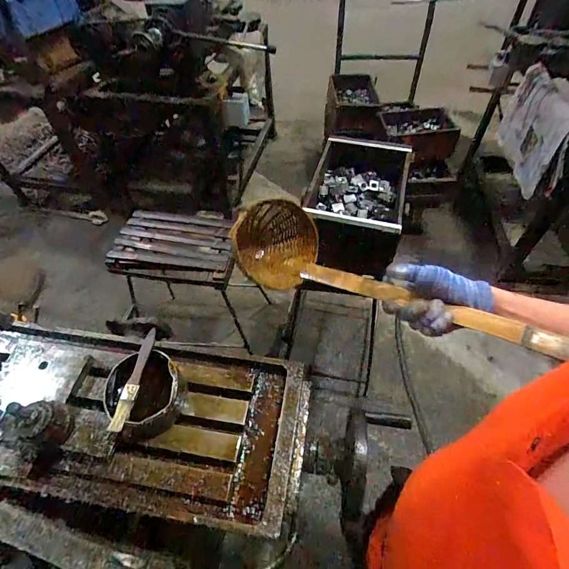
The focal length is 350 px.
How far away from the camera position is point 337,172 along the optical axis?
1.044 m

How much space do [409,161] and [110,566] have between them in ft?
3.375

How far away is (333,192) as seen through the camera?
965mm

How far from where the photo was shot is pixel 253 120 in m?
2.188

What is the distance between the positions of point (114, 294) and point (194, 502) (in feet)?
5.976

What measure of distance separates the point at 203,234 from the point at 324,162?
0.446 meters

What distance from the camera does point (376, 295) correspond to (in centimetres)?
48.5

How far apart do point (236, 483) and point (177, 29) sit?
5.197ft

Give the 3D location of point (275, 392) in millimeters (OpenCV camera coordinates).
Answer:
(-15, 177, 578)

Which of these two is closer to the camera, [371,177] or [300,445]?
[300,445]

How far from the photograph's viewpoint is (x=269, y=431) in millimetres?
538

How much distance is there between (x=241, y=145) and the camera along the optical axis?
7.008 feet

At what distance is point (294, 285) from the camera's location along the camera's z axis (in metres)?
0.555

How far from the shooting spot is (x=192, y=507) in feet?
1.532

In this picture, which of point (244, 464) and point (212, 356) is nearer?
point (244, 464)

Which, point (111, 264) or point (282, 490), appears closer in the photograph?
point (282, 490)

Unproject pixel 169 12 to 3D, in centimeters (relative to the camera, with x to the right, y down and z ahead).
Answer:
(-41.7, -98.4, 127.4)

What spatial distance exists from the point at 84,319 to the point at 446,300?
2.060 meters

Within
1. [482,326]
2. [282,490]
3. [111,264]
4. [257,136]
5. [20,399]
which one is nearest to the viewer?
[482,326]

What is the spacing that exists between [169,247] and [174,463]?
78.0 centimetres

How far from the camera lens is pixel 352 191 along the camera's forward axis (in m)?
0.970

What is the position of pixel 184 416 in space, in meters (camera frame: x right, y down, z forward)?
(-0.151, 0.198, 0.529)

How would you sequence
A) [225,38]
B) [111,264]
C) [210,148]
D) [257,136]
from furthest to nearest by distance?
[257,136] > [210,148] > [225,38] > [111,264]
